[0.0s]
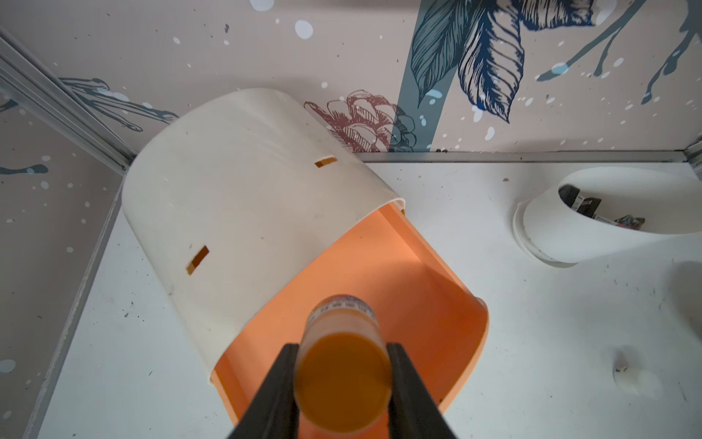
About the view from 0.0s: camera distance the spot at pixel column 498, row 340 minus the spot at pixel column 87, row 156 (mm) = -78
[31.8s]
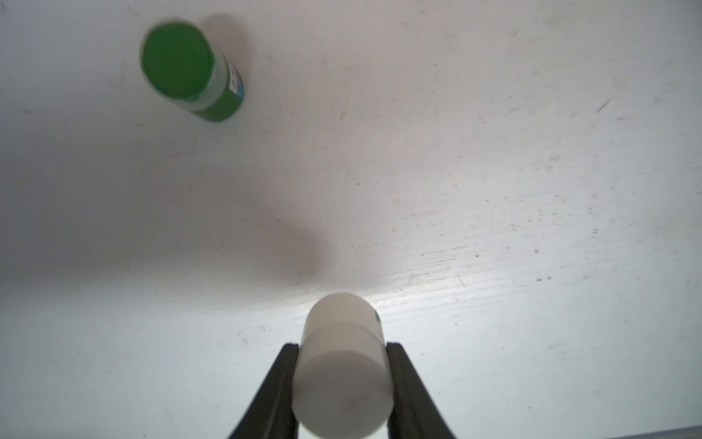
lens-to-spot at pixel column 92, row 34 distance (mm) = 135
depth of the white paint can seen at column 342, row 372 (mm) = 71
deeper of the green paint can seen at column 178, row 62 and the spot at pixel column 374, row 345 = green paint can seen at column 178, row 62
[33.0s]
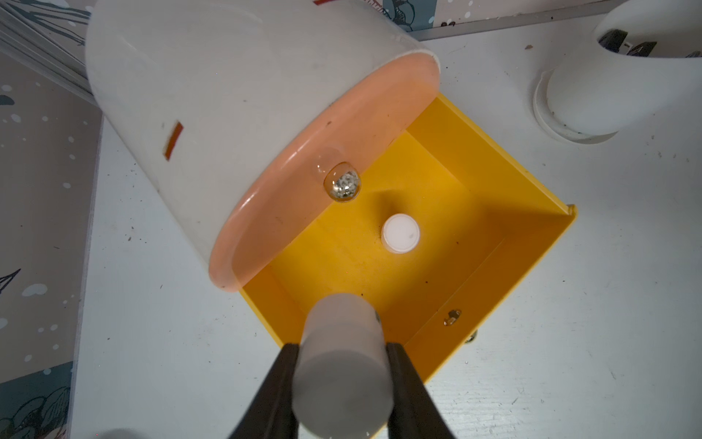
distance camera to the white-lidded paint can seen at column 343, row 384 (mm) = 72
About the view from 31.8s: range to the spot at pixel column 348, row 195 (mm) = 146
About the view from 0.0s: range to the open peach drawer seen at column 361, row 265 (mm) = 230
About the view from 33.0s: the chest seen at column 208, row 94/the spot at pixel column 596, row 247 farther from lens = spot at pixel column 596, row 247
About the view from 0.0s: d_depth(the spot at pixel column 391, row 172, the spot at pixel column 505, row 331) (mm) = 106
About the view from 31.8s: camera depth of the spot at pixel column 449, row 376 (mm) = 160
